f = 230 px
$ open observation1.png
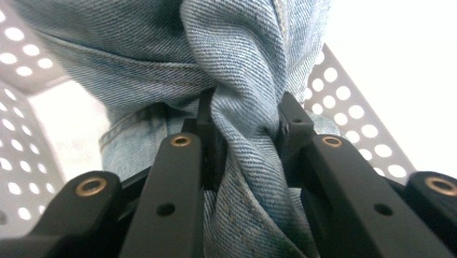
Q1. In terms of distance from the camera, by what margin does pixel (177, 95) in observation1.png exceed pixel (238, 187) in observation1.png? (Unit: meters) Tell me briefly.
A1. Roughly 0.022 m.

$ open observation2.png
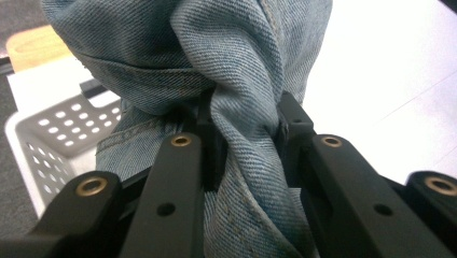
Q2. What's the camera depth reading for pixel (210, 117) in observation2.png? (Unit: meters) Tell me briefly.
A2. Estimated at 0.087 m.

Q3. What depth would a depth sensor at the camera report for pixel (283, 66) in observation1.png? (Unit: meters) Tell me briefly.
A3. Close to 0.089 m.

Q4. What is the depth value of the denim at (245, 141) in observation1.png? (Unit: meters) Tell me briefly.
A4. Around 0.083 m.

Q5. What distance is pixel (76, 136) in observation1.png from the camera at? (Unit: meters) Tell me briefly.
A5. Approximately 0.184 m.

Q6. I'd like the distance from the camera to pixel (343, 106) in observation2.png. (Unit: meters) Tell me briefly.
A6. Close to 0.355 m.

